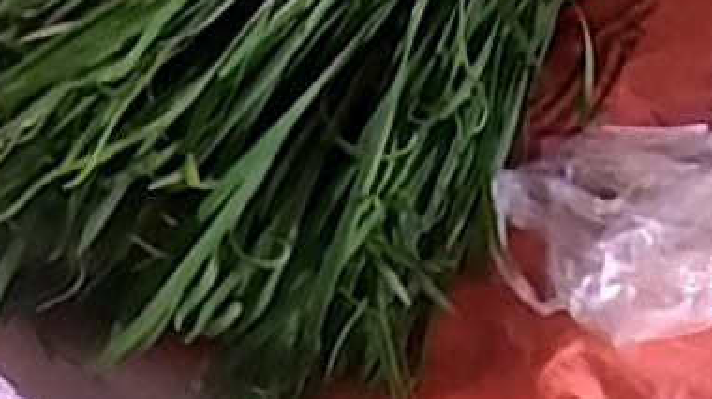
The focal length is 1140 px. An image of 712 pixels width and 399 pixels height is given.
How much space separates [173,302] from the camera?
0.552 meters

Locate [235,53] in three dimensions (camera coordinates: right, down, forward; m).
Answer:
(-0.058, -0.071, 0.561)

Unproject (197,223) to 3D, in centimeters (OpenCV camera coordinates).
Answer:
(-7.5, 1.1, 56.1)

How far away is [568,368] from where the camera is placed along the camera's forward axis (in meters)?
0.575

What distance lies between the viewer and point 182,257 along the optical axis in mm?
556

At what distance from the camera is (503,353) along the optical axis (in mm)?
597

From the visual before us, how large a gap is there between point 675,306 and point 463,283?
118mm

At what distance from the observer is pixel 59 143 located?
22.54 inches

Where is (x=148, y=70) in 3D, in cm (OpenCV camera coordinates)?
(-9.9, -6.3, 56.4)

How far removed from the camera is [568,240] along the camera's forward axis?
0.625 m

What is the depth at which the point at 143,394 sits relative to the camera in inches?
23.60

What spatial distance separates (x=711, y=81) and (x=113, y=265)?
40.5cm

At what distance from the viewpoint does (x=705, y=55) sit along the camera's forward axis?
73.8cm

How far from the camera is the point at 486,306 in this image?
2.039 ft

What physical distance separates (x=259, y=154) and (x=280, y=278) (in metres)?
0.072
